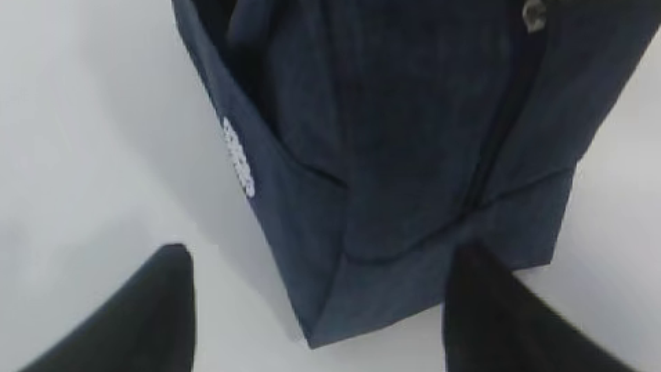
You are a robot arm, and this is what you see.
Suppose the image is mirrored so that its top and bottom trade places. Is the zipper @ (526, 57) then on the left or right side?
Answer:
right
Is the statement 'the zipper @ (526, 57) is to the right of the gripper, as the camera sees it' true or false?
Answer:
true
